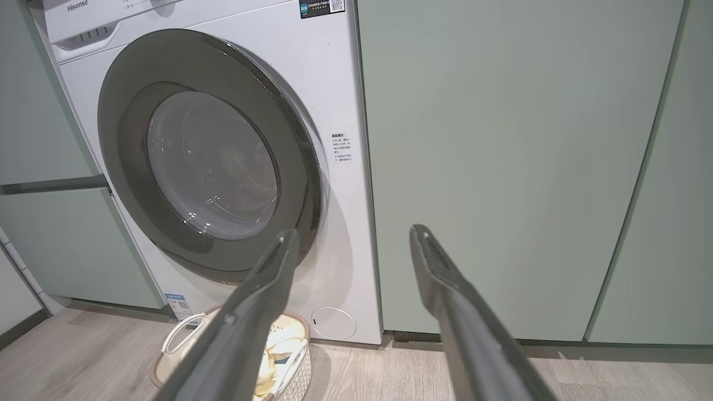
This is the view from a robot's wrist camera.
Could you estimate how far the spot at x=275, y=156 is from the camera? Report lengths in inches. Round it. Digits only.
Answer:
18
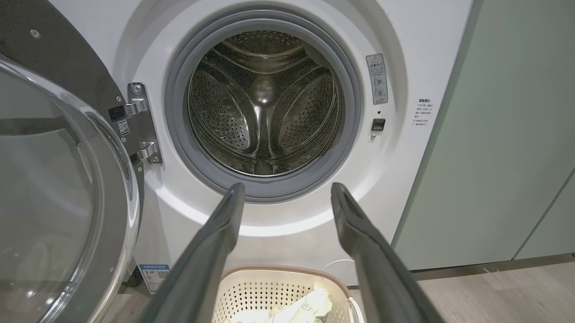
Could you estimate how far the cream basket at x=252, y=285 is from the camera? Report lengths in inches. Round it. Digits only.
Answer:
20
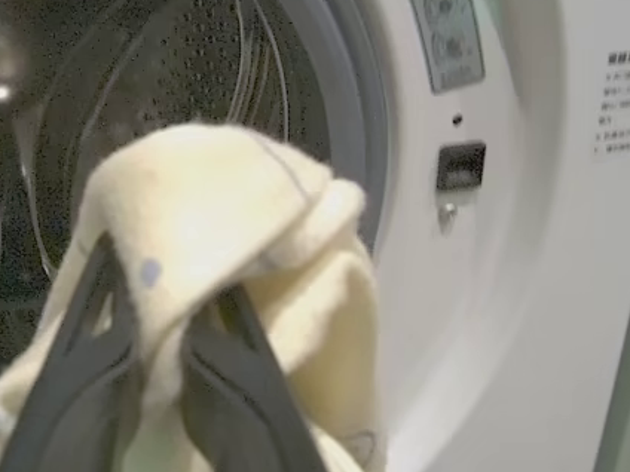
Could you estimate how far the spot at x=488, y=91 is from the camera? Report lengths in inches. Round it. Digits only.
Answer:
13
